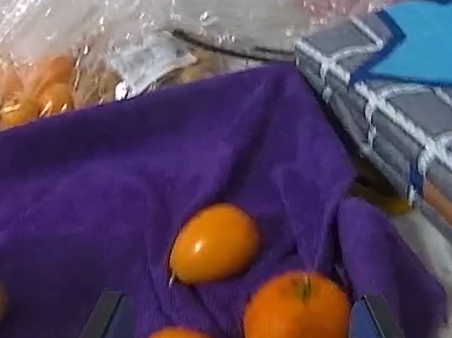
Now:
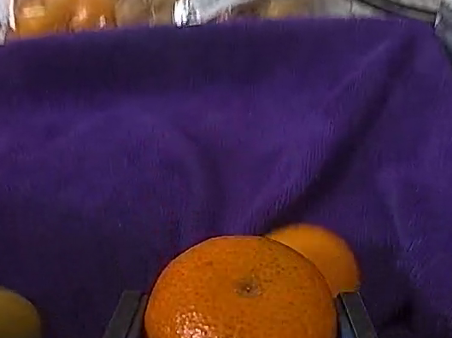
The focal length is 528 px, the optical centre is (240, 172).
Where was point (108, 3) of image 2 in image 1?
[67, 94]
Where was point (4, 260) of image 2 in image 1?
[28, 279]
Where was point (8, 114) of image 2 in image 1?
[8, 186]
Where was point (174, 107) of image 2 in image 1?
[127, 158]
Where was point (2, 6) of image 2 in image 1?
out of view
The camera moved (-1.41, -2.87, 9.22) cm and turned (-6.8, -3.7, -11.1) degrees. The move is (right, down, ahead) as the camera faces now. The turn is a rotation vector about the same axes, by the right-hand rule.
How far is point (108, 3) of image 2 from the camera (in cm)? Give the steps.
Match in image 1: (67, 94)
Lens distortion: too large to triangulate
Estimated depth ≈ 28.6 cm
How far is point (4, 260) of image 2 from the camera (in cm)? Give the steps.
Match in image 1: (28, 279)
Lens distortion: too large to triangulate
Estimated depth ≈ 18.4 cm
